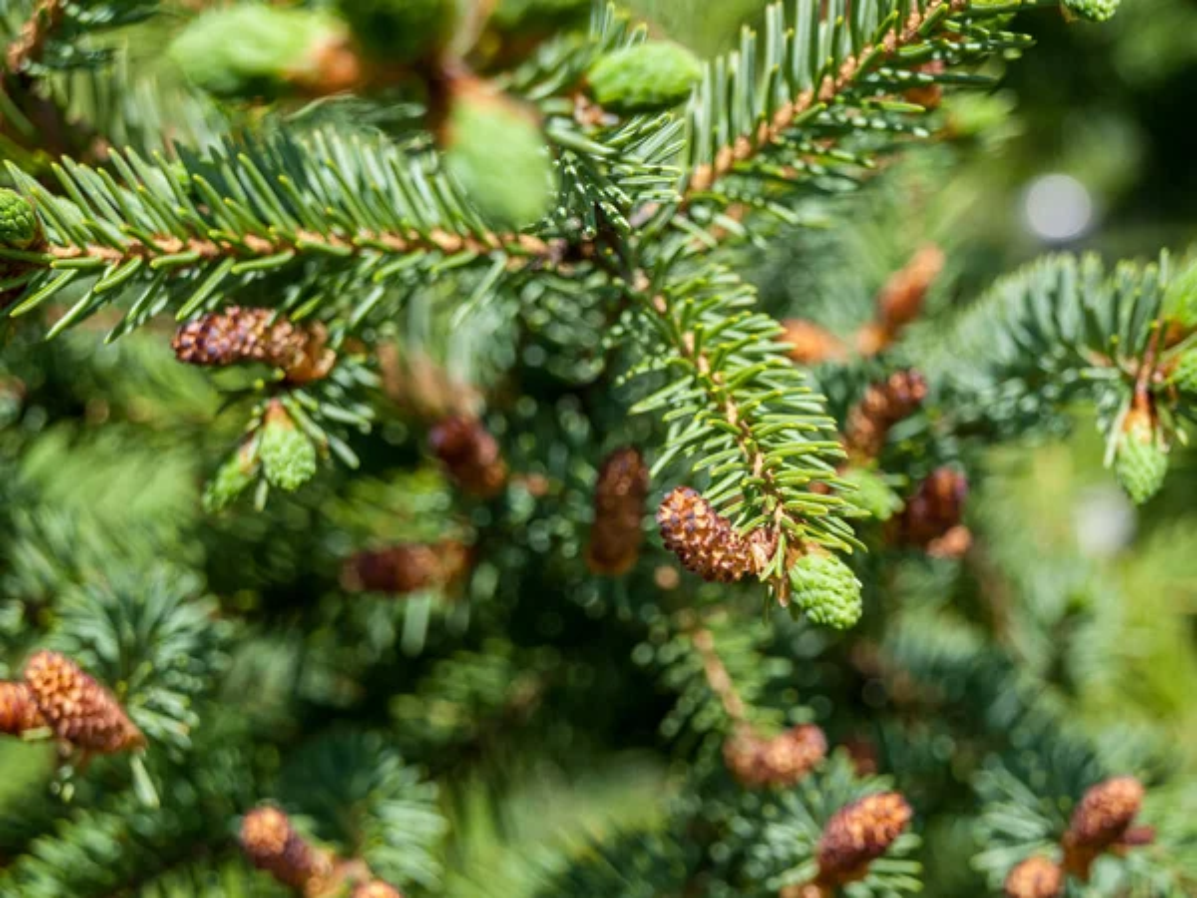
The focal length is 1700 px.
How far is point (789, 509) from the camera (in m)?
0.23
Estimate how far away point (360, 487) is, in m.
0.32
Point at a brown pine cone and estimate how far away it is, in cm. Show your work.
Position in the image: (256, 342)
Endpoints: (176, 332), (336, 356)
Size in the image = √((336 - 176)² + (356 - 332)²) = 162 px
Physical size ≈ 2.3 cm
Distance = focal length · physical size / size in the image = 1700 · 2.3 / 162 = 24.1 cm
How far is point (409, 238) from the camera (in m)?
0.25
